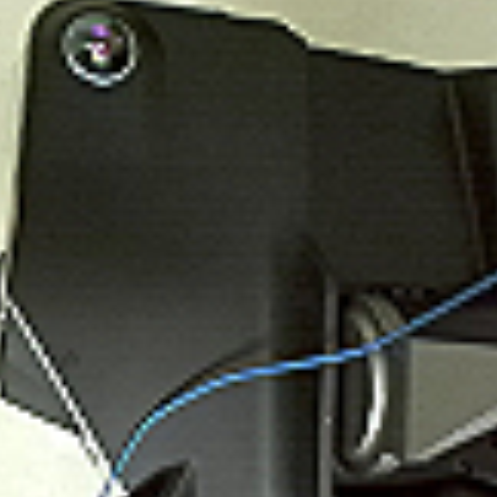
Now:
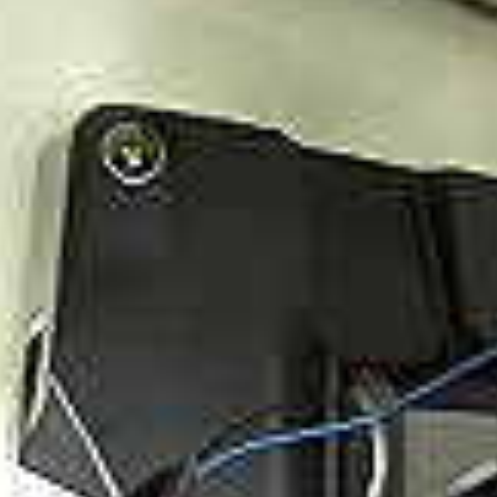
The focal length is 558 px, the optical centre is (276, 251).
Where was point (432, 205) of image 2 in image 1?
[467, 110]
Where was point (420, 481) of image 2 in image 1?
[424, 423]
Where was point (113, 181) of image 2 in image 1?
[79, 81]
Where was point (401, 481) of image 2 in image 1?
[401, 423]
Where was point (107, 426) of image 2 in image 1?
[72, 355]
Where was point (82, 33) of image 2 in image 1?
out of view
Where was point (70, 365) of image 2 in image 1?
[30, 290]
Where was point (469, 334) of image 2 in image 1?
out of view
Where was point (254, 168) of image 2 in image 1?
[244, 64]
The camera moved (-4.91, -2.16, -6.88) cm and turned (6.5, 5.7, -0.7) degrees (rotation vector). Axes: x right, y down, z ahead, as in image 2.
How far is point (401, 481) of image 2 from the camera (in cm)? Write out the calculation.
In image 1: (401, 423)
Lens distortion: small
Corrected for the turn = (401, 423) rotated by (-6.5, -5.7, 0.7) degrees = (345, 493)
Shift in x = 345 - 401 = -56 px
Pixels from centre = 345 - 276 = 69 px
Depth = (focal length × move right - pixels from centre × move ahead) / shift = (558 × (-4.91) - 69 × (-6.88)) / (-56) = (-2739.78 - (-474.72)) / (-56) = -2265.06 / (-56) = 40.4 cm
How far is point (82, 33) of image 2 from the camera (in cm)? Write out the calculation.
In image 1: out of view, so can't triangulate
Depth ≈ 78.8 cm
